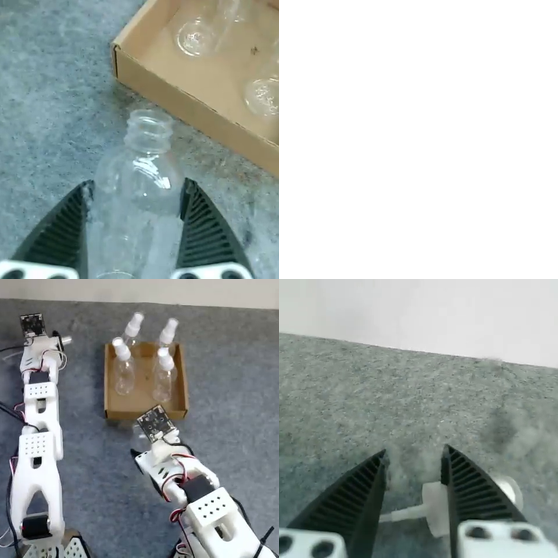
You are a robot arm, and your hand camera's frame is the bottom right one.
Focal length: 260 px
Query: what is distance of the point at x=331, y=542 to the camera
Report lengths in millimeters. Digits only.
Result: 73
Query: Tell me which of the point at x=526, y=544 and the point at x=465, y=325 is more distant from the lens.
Result: point at x=465, y=325
Query: Camera distance of the point at x=504, y=528 (millimeters)? Digits only.
Result: 80
